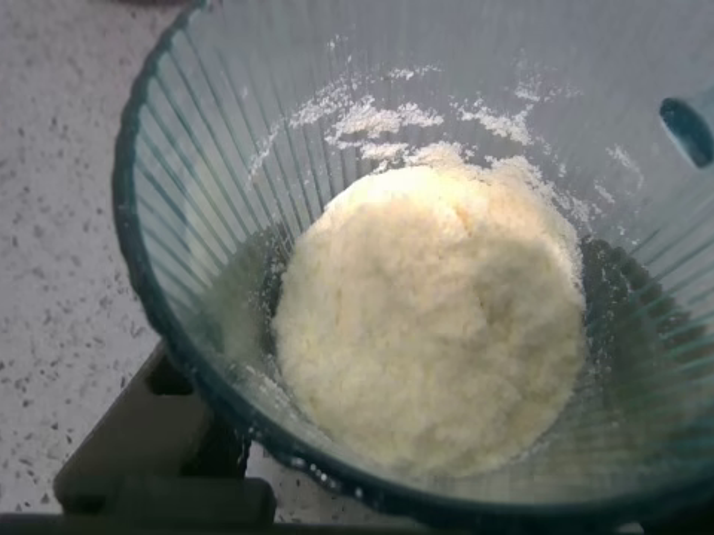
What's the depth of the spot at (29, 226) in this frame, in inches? Somewhere near 7.5 inches.
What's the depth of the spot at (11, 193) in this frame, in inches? Somewhere near 7.7 inches.
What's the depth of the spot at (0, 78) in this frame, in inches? Somewhere near 8.9 inches.
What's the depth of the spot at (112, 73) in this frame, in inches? Somewhere near 8.8 inches.
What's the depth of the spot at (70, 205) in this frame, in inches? Somewhere near 7.6 inches.
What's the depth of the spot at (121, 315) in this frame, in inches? Somewhere near 6.8 inches.
